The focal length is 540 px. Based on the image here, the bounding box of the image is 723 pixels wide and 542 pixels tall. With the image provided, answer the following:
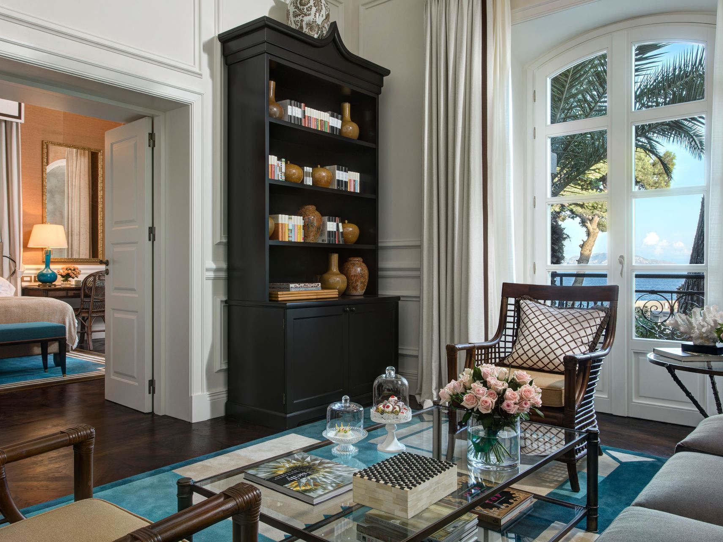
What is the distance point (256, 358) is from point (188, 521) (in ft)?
8.44

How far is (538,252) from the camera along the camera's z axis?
4070 mm

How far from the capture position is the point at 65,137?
7.59 m

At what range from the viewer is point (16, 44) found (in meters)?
2.69

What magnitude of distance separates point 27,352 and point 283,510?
5050mm

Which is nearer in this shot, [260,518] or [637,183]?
[260,518]

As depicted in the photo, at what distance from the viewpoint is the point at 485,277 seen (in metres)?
3.82

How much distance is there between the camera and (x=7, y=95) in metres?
3.14

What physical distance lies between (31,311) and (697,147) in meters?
5.99

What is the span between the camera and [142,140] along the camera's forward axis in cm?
376

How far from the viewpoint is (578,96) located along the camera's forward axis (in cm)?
393

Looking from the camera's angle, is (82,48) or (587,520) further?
(82,48)

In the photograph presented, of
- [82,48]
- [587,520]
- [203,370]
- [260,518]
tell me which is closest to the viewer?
[260,518]

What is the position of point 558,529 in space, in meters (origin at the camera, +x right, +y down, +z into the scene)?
(0.66, 0.87, 1.81)

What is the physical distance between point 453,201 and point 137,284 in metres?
2.33

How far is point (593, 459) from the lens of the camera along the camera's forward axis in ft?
6.49

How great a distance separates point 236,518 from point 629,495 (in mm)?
1963

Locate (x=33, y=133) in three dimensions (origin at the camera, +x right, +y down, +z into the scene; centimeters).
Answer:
(-442, -186, 725)

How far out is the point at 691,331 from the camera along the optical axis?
2.69 m

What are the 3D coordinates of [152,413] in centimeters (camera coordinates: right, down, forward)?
(-144, 99, 372)

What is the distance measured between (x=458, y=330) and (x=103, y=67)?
279cm

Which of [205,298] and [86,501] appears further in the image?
[205,298]

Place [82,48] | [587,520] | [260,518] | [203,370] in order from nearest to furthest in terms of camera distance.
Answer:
1. [260,518]
2. [587,520]
3. [82,48]
4. [203,370]
